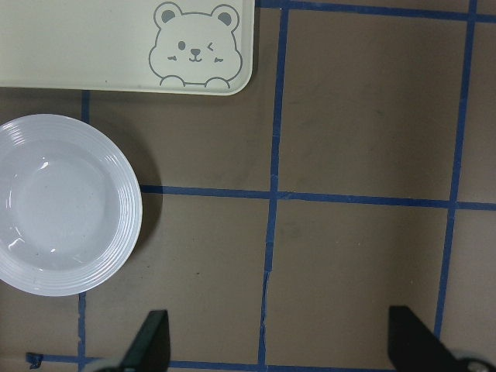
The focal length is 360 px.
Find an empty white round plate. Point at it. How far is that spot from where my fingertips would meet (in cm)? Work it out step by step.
Where the fingertips would meet: pixel (276, 318), depth: about 16.0 cm
Empty white round plate: pixel (132, 210), depth: about 44.5 cm
Ahead = object depth - fingertip depth = 44.5 - 16.0 = 28.5 cm
Right of the fingertips: about -16.0 cm
Down from the fingertips: about -2.7 cm
Total distance = sqrt(ahead^2 + right^2 + down^2) = sqrt(28.5^2 + (-16.0)^2 + (-2.7)^2) = 32.8 cm
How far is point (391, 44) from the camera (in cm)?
45.4
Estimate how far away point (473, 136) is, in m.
0.467
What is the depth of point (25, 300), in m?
0.478
